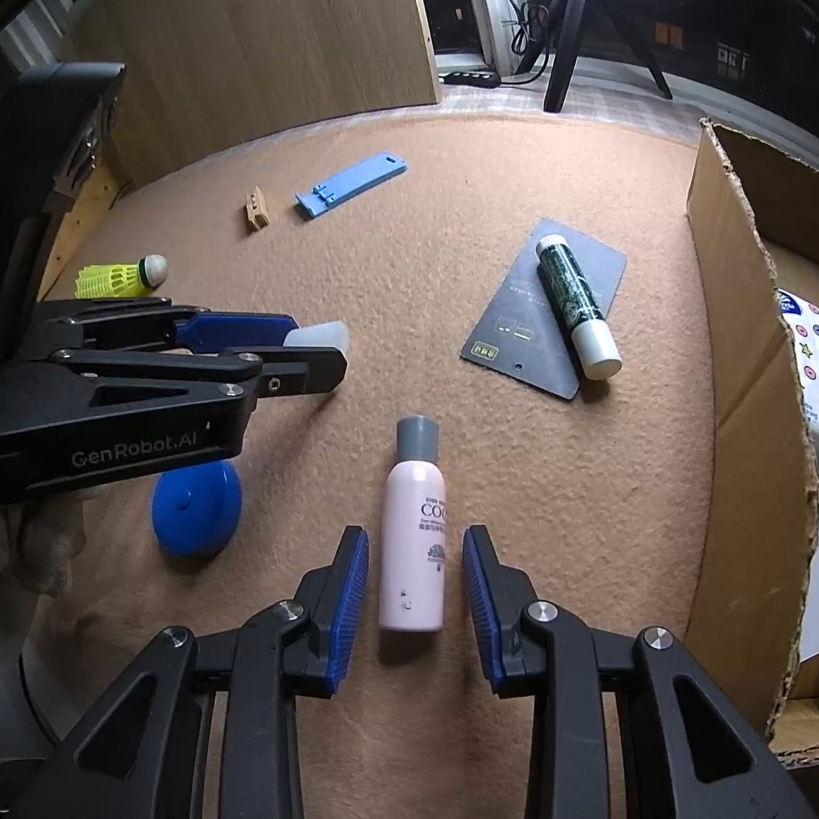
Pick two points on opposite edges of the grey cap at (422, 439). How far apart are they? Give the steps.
Real size ~ 1.4 cm
Endpoints: (397, 438), (438, 440)
Apparent size = sqrt((438 - 397)**2 + (440 - 438)**2) = 41 px
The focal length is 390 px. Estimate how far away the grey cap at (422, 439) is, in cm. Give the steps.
Depth = focal length * real size / apparent size = 390 * 1.4 / 41 = 13.3 cm
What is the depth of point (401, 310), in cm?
17.9
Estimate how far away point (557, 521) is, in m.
0.13
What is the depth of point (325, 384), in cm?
13.9
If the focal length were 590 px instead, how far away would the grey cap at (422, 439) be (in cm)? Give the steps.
Depth = focal length * real size / apparent size = 590 * 1.4 / 41 = 20.1 cm
